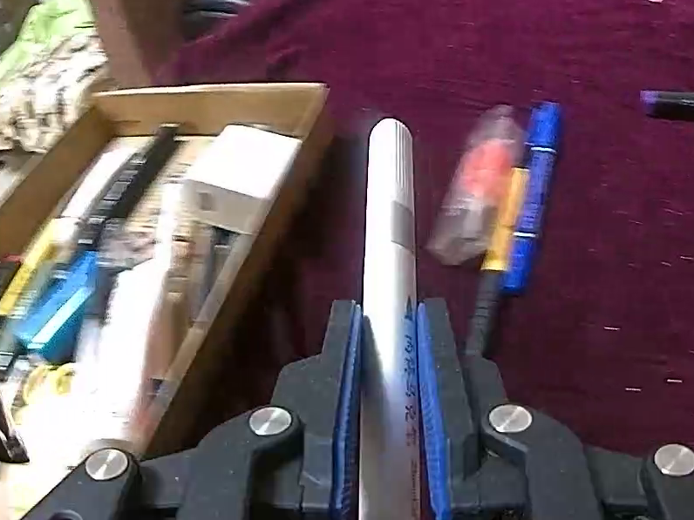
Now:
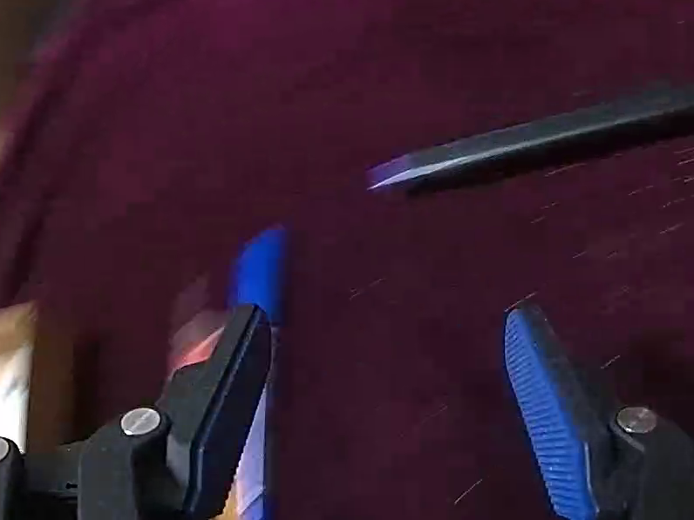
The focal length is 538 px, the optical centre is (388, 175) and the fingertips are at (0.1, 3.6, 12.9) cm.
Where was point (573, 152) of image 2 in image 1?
out of view
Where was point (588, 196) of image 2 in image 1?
out of view
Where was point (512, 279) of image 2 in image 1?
out of view
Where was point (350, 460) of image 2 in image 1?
[602, 226]
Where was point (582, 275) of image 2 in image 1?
out of view
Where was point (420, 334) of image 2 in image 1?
[654, 175]
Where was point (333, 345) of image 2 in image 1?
[594, 167]
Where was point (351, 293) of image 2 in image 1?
[609, 146]
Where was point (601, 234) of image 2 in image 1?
out of view
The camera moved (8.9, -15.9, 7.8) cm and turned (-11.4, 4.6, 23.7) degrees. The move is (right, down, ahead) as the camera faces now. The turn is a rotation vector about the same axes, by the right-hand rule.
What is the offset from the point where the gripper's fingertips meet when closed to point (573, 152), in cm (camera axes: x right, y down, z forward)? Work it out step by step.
Same point in image 1: out of view, so can't triangulate
Depth ≈ 19.3 cm
Right of the camera ≈ 6.9 cm
Down from the camera ≈ -0.8 cm
From the fingertips = (right, down, depth) - fingertips = (6.9, -0.8, 19.3) - (0.1, 3.6, 12.9) = (6.8, -4.4, 6.4) cm
If I closed now, would that point be between the fingertips? no
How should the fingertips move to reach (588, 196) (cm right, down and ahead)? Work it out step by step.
Same point in image 1: out of view, so can't triangulate
Depth ≈ 18.3 cm
Right of the camera ≈ 7.2 cm
Down from the camera ≈ 0.8 cm
From the fingertips = (right, down, depth) - fingertips = (7.2, 0.8, 18.3) - (0.1, 3.6, 12.9) = (7.1, -2.8, 5.4) cm
If I closed now, would that point be between the fingertips? no
